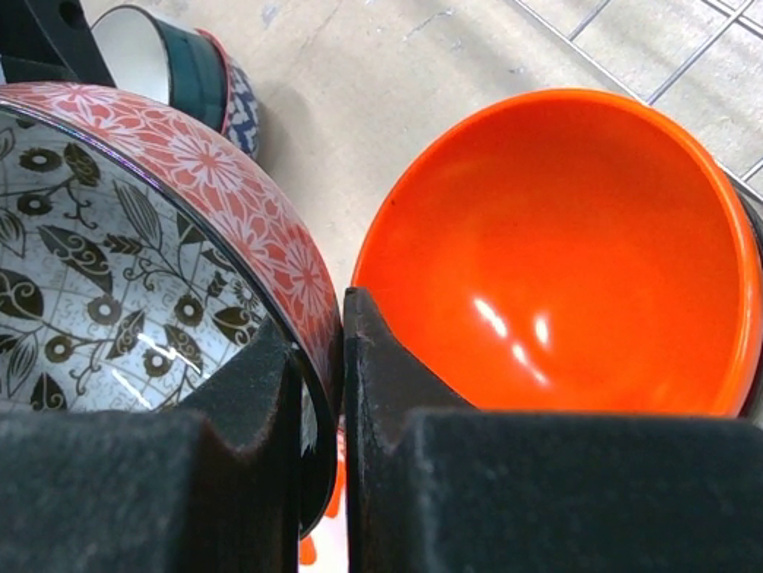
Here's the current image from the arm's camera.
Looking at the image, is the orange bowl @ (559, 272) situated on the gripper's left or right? right
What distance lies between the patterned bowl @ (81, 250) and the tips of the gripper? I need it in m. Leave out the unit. 0.059
